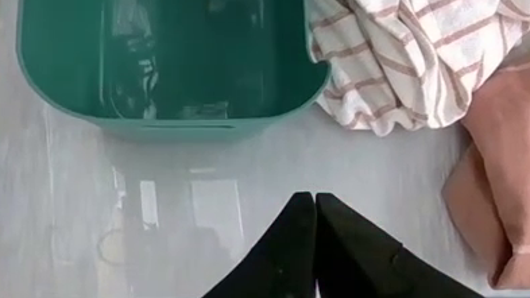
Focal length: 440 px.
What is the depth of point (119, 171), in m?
0.359
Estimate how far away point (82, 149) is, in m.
0.358
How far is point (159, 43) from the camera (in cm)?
38.8
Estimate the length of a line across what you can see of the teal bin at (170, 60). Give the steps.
Actual size ≈ 19.2 cm
Edges: (20, 16), (304, 16)
Apparent size = 304 - 20 = 284 px
